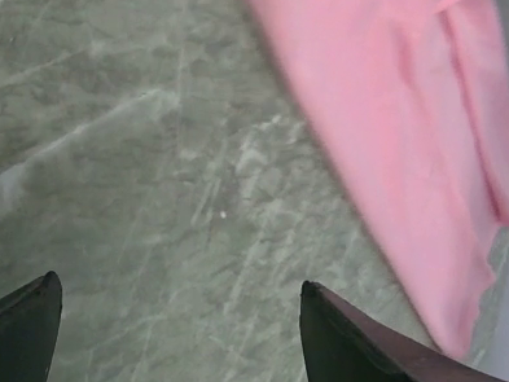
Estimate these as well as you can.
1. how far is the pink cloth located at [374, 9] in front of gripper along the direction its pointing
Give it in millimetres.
247 mm
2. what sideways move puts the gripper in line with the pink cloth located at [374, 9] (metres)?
0.120 m to the right
